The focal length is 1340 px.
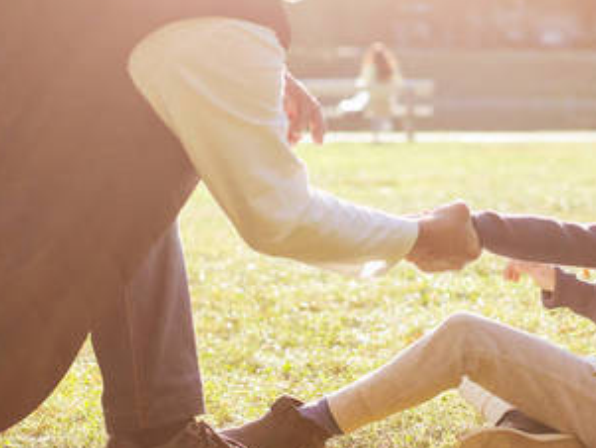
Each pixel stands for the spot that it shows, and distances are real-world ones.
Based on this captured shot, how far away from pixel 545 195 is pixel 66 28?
9.18 m

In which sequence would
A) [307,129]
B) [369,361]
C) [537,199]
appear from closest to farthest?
[307,129]
[369,361]
[537,199]

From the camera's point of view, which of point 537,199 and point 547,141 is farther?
point 547,141

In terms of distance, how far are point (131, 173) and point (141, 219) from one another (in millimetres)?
129

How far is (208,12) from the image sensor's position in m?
2.86

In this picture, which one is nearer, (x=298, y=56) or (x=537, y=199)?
(x=537, y=199)

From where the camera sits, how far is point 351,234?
310cm

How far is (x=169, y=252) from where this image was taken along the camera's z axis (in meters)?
3.50

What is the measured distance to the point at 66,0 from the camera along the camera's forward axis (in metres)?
2.95

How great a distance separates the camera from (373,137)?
2361cm

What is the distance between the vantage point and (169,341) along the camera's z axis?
351cm

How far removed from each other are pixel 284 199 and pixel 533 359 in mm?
913

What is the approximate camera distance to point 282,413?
373 cm

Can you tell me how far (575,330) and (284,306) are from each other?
5.01 feet

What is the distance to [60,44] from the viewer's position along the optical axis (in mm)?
2946

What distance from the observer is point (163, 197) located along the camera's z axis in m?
3.11

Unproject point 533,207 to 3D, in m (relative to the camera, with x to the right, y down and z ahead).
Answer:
(1.91, -0.13, 10.79)

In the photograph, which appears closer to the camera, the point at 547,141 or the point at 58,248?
the point at 58,248

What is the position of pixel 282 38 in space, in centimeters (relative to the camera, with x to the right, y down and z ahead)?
(-4, -42, 302)

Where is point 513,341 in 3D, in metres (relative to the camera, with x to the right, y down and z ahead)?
(0.56, 0.31, 3.50)

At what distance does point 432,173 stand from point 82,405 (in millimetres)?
10457

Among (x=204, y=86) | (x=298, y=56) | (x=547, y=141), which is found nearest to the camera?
(x=204, y=86)

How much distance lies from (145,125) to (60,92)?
195mm
